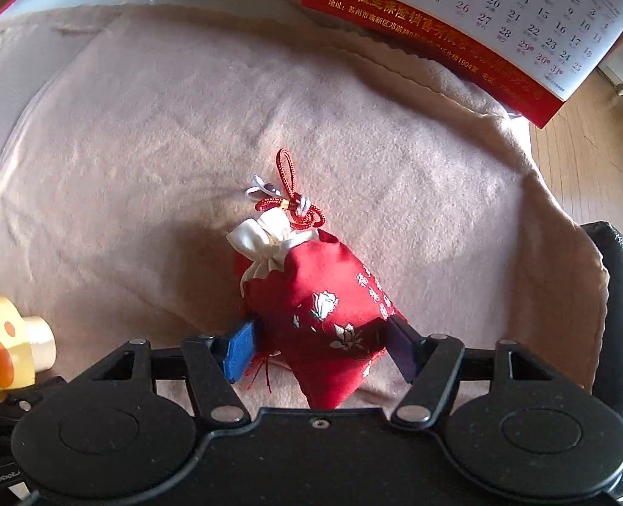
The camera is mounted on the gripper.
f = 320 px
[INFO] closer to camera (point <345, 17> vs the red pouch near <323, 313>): red pouch near <323, 313>
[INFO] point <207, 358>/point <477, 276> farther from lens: point <477, 276>
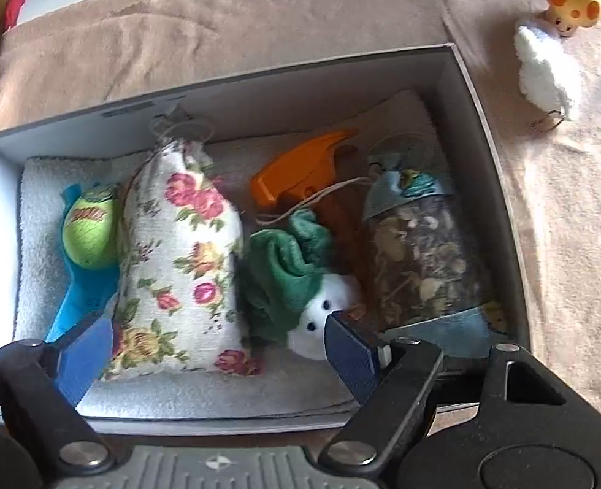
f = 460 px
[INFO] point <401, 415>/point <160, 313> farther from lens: point <160, 313>
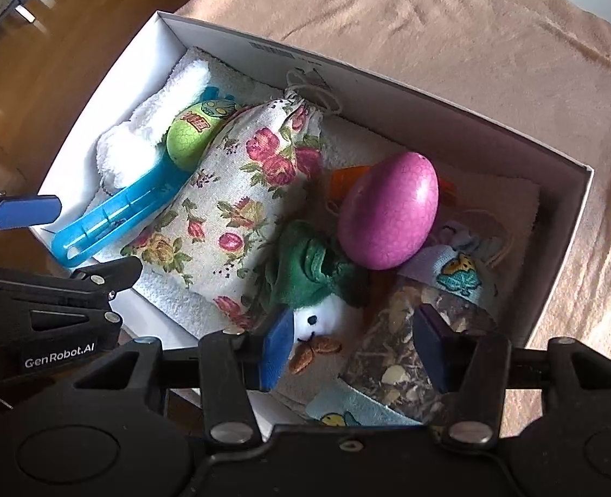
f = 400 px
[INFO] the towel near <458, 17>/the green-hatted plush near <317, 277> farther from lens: towel
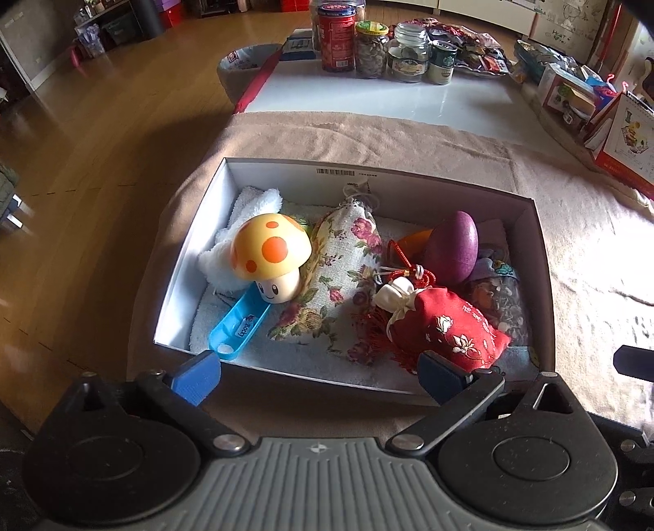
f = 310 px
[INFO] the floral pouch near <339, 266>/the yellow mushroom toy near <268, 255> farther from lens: floral pouch
